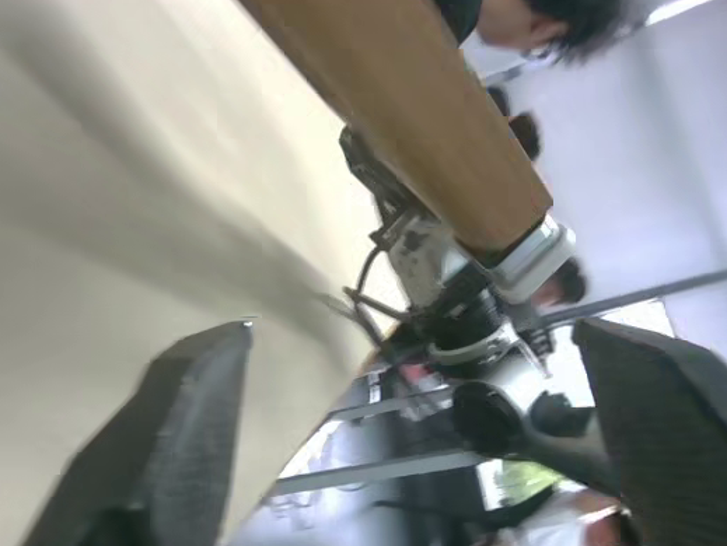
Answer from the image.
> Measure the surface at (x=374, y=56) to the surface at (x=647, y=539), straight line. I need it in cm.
~17.7 cm
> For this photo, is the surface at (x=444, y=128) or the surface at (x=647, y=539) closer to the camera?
The surface at (x=647, y=539)
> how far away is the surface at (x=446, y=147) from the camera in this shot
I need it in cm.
~24.0 cm
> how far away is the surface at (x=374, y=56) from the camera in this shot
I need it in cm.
~20.5 cm
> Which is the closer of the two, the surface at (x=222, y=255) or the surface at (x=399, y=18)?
The surface at (x=399, y=18)
